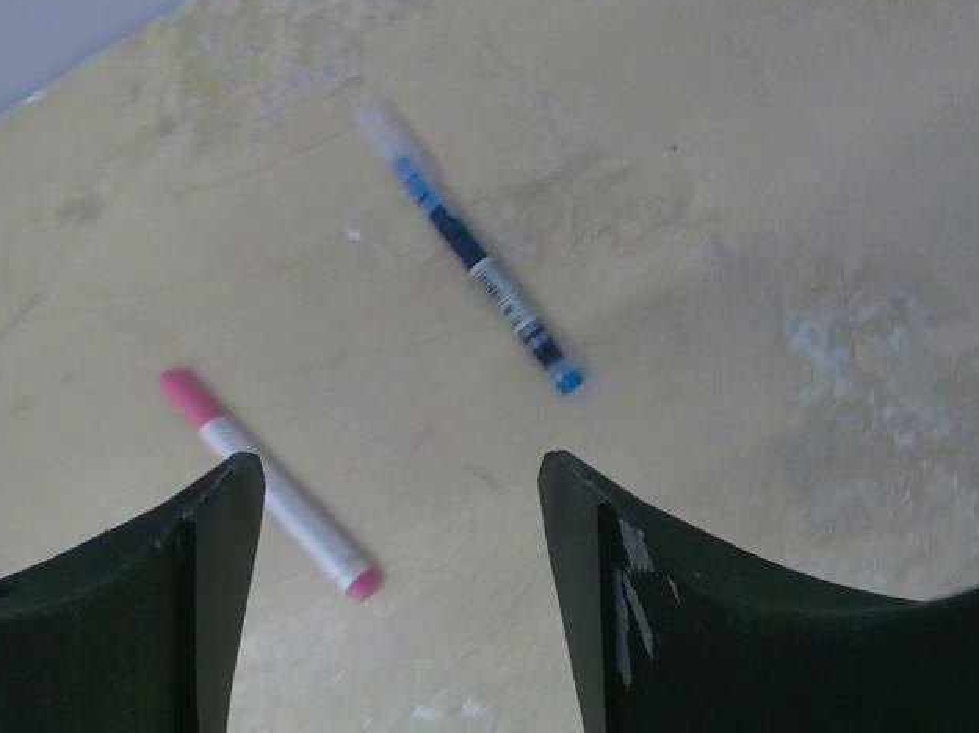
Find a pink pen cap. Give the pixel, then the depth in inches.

(x=187, y=393), 11.0in

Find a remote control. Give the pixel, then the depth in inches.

I don't see a remote control.

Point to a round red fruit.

The camera can't see the round red fruit from here.

